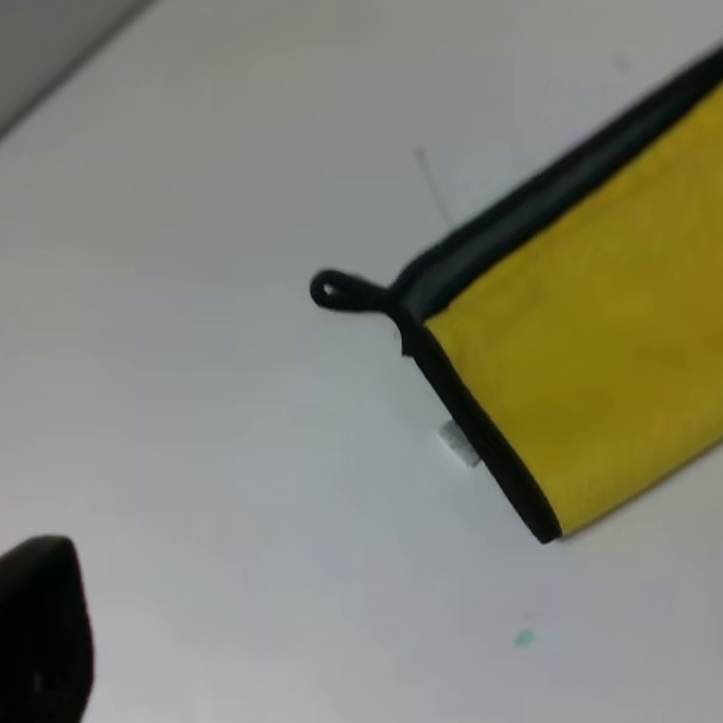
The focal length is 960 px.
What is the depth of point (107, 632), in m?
0.448
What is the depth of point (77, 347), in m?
0.501
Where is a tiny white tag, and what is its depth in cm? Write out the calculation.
Pixel: (456, 443)
Endpoints: (443, 424), (476, 466)
Apparent size = sqrt((476 - 443)^2 + (466 - 424)^2) = 53 px
True size: about 2.6 cm
Distance = focal length * true size / apparent size = 960 * 2.6 / 53 = 47.1 cm
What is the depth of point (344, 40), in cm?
53.6
